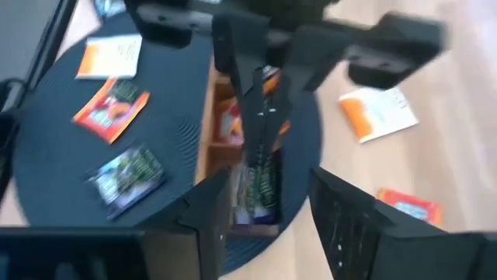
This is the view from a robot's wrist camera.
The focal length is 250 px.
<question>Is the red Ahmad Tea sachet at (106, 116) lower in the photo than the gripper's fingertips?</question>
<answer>no</answer>
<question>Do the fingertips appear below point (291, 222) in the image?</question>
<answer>no</answer>
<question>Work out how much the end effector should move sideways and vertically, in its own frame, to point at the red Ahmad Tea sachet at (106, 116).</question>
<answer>left 19.1 centimeters / down 2.9 centimeters</answer>
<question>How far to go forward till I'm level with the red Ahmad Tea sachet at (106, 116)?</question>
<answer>20.9 centimeters</answer>
